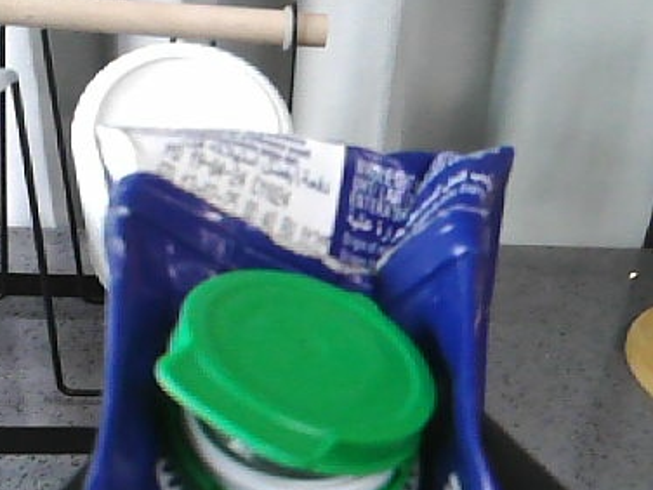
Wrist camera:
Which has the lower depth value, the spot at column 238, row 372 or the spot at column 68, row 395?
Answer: the spot at column 238, row 372
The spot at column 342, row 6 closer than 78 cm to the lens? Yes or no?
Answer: yes
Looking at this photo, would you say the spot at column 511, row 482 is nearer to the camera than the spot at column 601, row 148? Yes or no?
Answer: yes
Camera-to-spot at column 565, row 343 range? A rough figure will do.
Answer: 47 cm
